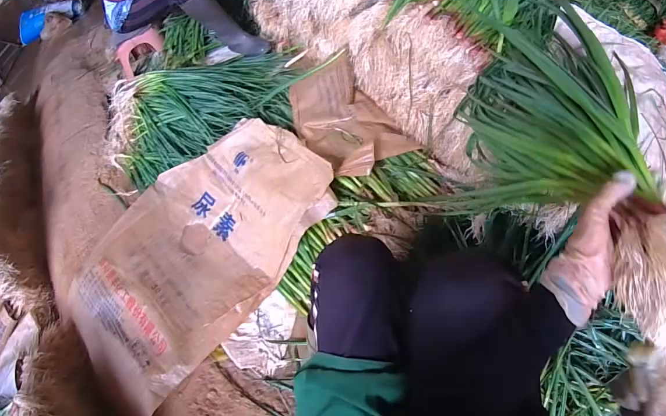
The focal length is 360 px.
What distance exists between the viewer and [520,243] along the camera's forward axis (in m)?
0.624

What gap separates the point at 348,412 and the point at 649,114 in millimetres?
814

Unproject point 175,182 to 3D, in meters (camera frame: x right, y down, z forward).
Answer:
(-0.512, -0.082, 1.073)

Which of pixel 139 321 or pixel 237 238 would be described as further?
pixel 237 238

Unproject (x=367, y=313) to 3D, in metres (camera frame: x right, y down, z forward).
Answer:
(0.040, 0.131, 0.434)

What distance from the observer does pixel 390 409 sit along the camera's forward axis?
1.264ft

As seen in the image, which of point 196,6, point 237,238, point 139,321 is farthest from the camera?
point 196,6

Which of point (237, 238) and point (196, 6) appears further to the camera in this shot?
point (196, 6)

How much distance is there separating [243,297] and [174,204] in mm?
403

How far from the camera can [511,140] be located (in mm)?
453

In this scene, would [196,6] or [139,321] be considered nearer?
[139,321]

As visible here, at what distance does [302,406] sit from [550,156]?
18.01 inches

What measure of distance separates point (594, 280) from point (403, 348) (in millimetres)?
259

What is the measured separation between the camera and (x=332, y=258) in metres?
0.484

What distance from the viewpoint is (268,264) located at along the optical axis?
2.962 ft

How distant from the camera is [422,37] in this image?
673 millimetres

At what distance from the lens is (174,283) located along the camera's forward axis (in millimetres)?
912

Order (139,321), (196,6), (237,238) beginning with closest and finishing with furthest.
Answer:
(139,321), (237,238), (196,6)

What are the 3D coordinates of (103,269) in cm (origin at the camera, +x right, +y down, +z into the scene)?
(-70.3, 16.5, 90.0)

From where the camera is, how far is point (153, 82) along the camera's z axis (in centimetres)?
110.9

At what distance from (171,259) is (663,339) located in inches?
42.31

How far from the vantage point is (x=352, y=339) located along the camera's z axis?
1.392 feet

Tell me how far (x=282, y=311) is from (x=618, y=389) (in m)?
0.759
